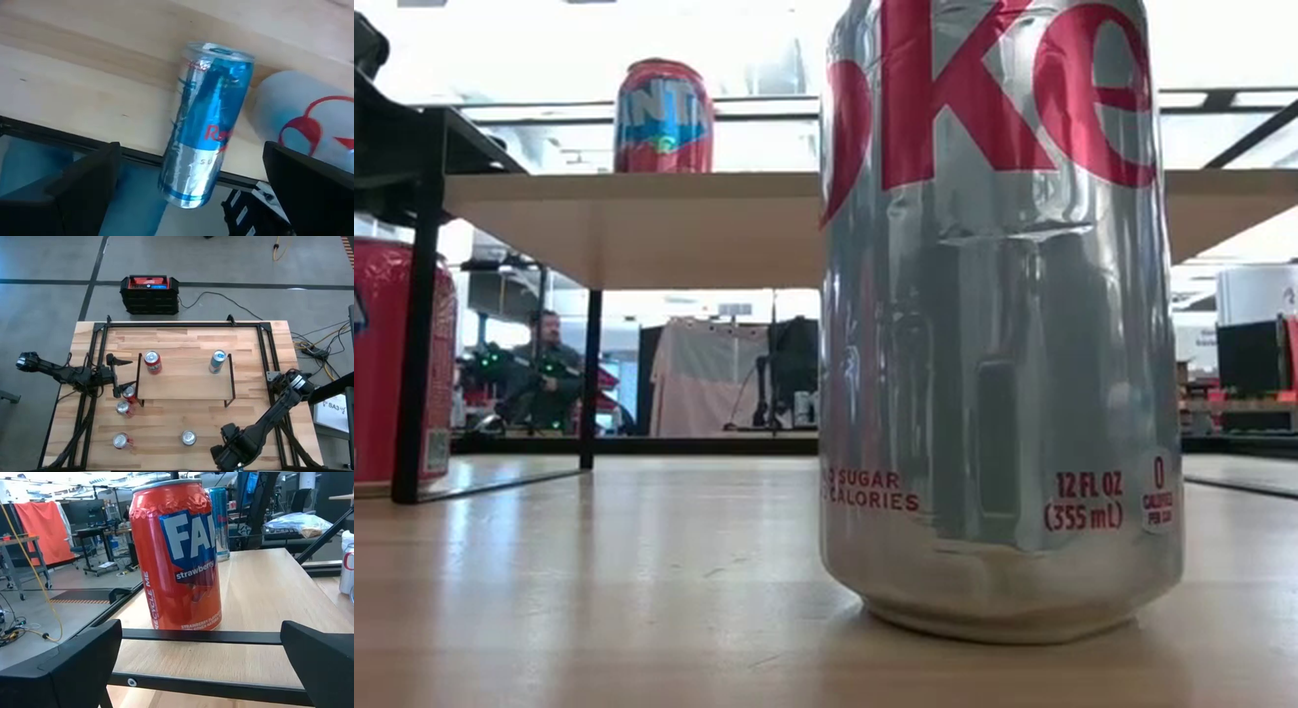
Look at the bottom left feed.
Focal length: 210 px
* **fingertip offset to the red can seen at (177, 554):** Left by 14mm, up by 24mm, forward by 79mm.
